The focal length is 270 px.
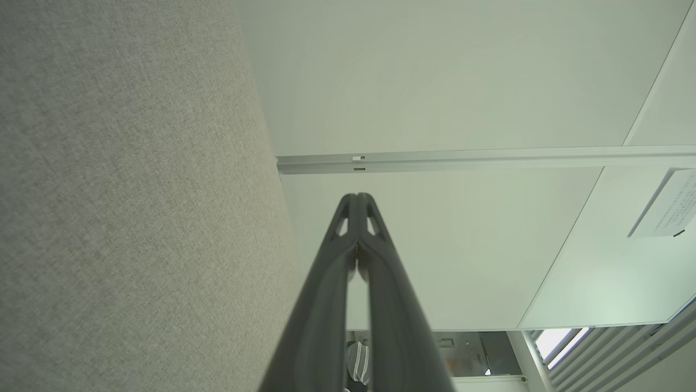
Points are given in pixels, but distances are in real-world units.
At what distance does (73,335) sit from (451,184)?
0.78 metres

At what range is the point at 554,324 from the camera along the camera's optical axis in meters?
1.08

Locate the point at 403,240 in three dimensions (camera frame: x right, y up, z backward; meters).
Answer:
(0.189, -0.180, -0.903)

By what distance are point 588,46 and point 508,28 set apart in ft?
0.60

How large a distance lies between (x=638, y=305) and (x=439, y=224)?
95.2cm

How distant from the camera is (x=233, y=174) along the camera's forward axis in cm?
26.8

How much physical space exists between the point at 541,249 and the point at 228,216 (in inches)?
38.82

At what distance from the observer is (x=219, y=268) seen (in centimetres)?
23.4

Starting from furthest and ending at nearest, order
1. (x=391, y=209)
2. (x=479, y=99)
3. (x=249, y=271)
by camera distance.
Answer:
(x=391, y=209) > (x=479, y=99) > (x=249, y=271)

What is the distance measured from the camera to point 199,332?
0.20m

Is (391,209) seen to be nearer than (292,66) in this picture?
No

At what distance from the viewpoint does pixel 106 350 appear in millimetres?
132

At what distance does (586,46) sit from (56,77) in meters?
0.81

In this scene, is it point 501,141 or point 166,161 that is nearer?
point 166,161

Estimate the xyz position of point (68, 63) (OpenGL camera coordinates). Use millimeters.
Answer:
(-131, 58, -116)

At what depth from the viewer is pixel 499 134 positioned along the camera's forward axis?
0.67 meters

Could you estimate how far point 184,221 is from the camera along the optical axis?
19.2 cm

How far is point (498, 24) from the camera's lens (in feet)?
1.76

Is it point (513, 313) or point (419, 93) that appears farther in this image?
point (513, 313)

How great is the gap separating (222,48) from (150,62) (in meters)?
0.11

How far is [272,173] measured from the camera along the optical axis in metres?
0.40

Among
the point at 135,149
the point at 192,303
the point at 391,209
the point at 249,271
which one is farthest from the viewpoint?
the point at 391,209

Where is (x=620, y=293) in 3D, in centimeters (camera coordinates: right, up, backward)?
(102.7, -39.9, -94.4)
